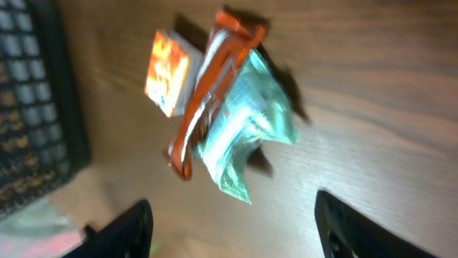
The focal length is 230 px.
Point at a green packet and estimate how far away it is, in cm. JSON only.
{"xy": [252, 121], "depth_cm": 17.7}
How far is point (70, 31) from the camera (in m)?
0.379
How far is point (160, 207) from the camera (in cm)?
36.6
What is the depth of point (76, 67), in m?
0.401
